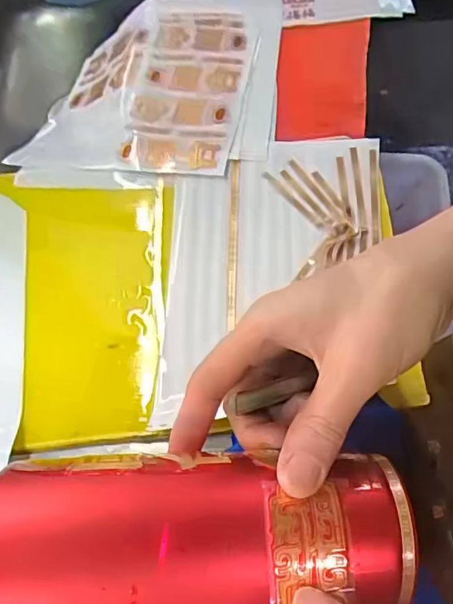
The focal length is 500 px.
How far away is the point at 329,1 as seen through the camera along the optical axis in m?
0.549

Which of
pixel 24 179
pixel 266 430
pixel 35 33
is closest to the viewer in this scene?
pixel 266 430

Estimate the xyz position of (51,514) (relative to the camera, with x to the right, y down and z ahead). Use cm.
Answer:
(-6.6, 8.2, 18.8)

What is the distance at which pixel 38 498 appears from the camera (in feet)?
0.624

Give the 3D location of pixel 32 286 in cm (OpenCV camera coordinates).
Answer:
(-14.4, -0.8, 40.4)

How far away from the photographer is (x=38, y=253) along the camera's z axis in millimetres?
422

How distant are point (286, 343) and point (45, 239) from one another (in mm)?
284

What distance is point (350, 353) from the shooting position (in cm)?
18.6

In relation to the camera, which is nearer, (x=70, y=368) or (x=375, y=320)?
(x=375, y=320)

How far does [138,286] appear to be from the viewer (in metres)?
0.393

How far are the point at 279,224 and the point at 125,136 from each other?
0.158m

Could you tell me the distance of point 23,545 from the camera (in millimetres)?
183

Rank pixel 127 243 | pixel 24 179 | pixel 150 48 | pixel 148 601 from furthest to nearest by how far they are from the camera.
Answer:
pixel 150 48 → pixel 24 179 → pixel 127 243 → pixel 148 601

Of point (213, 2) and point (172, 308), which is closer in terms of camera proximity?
point (172, 308)

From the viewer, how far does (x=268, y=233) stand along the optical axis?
0.433 metres

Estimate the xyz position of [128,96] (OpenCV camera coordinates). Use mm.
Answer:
(-85, -181, 500)

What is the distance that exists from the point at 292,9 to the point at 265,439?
0.479 metres

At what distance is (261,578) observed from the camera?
0.180 m

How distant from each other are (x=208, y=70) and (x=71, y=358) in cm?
30.4

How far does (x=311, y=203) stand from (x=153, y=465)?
26.8 centimetres

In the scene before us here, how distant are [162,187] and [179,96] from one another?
10.9 cm

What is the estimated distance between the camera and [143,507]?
0.191 metres

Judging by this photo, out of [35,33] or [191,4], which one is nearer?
[191,4]
